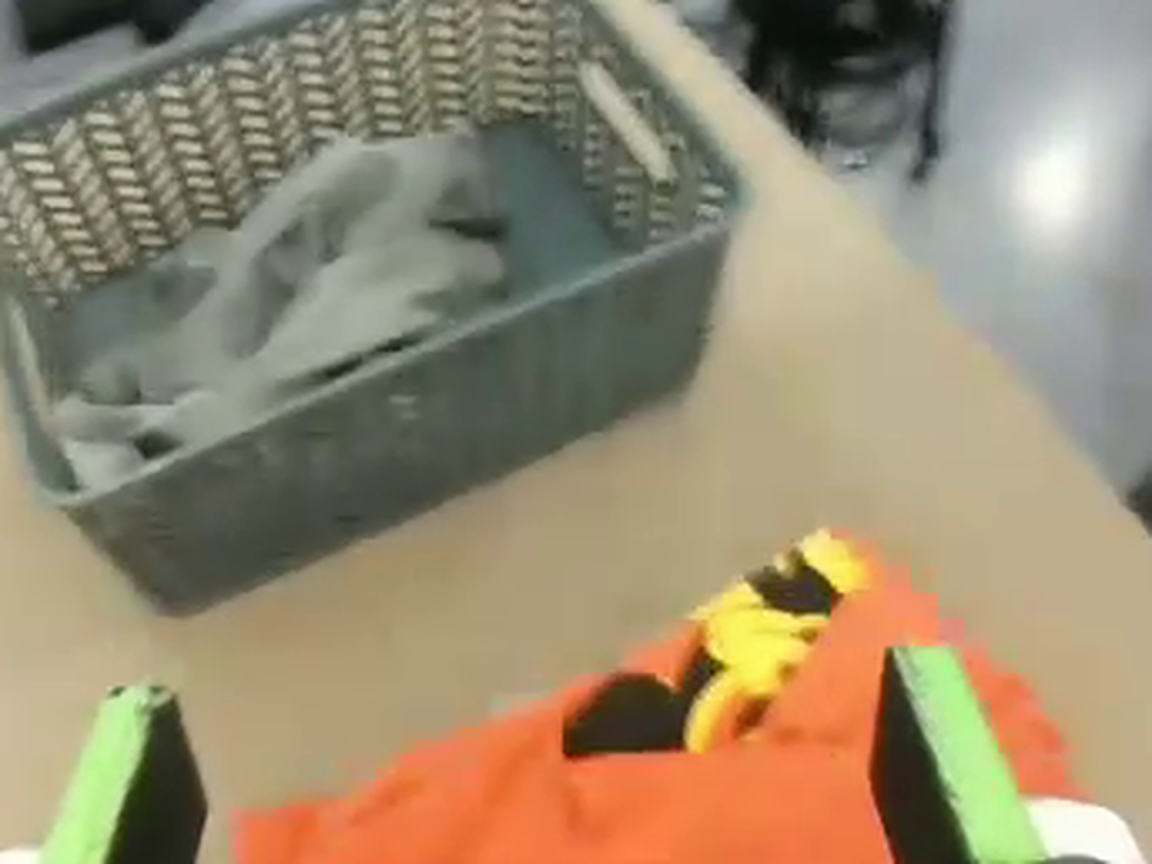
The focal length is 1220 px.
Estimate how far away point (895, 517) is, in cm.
53.8
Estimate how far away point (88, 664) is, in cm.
50.7
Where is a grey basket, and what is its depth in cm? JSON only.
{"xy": [483, 35], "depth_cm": 61.3}
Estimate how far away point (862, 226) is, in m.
0.632
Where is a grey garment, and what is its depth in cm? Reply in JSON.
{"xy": [366, 252], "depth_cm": 52.1}
